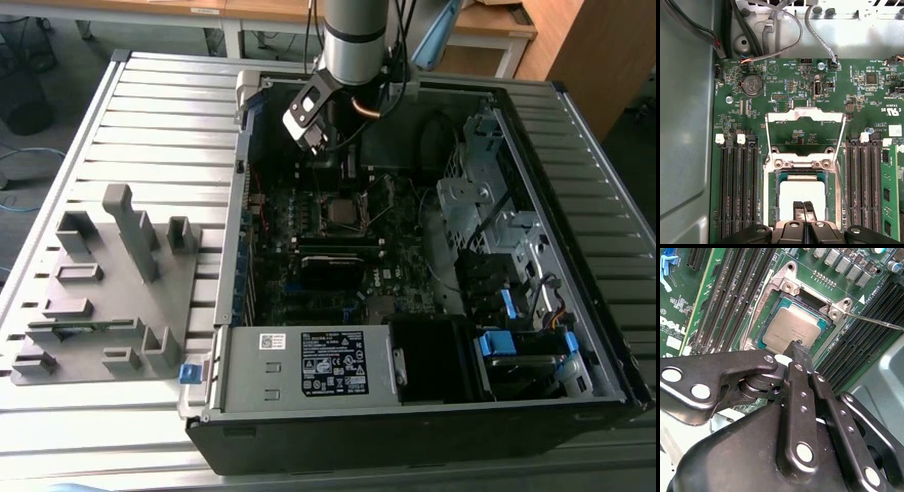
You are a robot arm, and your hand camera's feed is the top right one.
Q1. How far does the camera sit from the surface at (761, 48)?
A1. 23.2 centimeters.

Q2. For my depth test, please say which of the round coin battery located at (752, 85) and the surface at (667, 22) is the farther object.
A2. The round coin battery located at (752, 85).

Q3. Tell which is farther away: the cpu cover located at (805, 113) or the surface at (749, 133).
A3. The surface at (749, 133).

